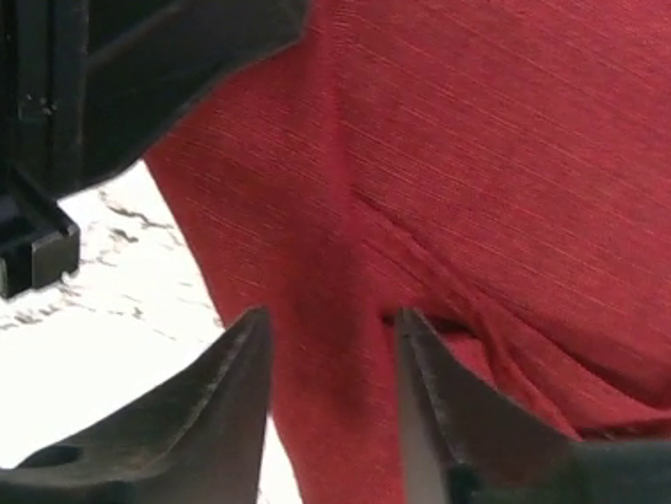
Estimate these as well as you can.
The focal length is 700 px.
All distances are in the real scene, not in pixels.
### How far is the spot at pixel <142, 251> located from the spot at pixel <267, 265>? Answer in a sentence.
The straight-line distance between the spot at pixel <142, 251> and the spot at pixel <267, 265> is 3.6 cm.

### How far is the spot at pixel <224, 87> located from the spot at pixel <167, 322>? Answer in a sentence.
The straight-line distance between the spot at pixel <224, 87> and the spot at pixel <167, 322> is 7.3 cm.

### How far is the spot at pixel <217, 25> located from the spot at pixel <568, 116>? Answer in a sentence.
The straight-line distance between the spot at pixel <217, 25> and the spot at pixel <568, 116> is 10.2 cm.

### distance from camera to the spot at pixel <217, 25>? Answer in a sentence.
Looking through the camera, the spot at pixel <217, 25> is about 13.5 cm away.

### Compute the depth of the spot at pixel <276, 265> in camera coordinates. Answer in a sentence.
Judging by eye, the spot at pixel <276, 265> is 19.0 cm from the camera.

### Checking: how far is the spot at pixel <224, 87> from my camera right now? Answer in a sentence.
The photo places the spot at pixel <224, 87> at a depth of 17.3 cm.

